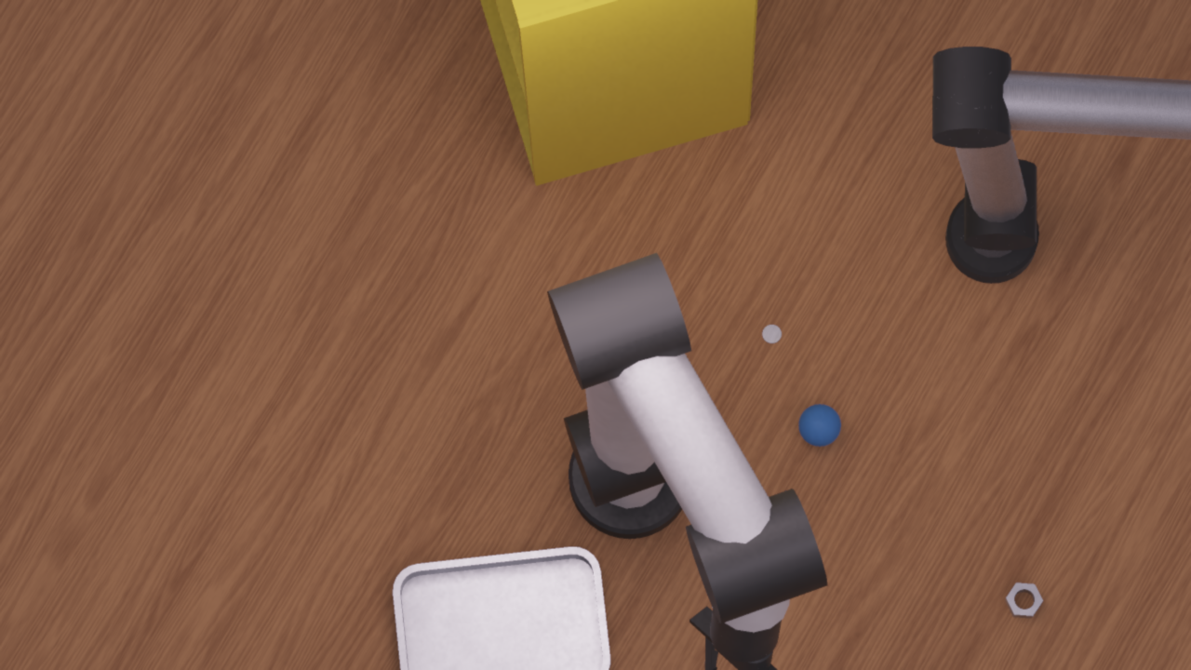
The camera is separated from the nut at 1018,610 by 4.92 m.
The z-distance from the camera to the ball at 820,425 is 4.94 m.
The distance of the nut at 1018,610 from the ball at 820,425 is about 0.27 m.
